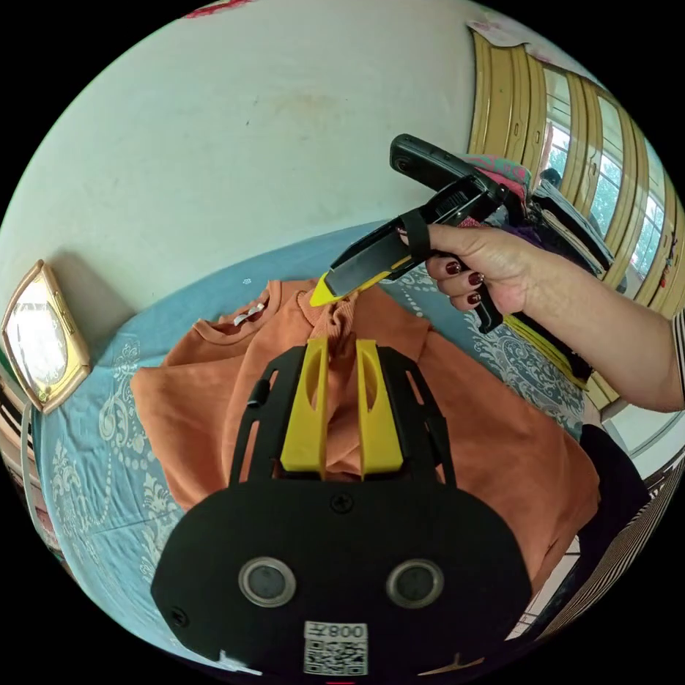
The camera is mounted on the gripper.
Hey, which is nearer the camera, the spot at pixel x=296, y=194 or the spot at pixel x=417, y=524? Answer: The spot at pixel x=417, y=524.
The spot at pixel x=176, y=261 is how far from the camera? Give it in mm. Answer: 477 millimeters.
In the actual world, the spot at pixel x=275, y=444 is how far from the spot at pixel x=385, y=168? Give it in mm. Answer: 1041 millimeters.
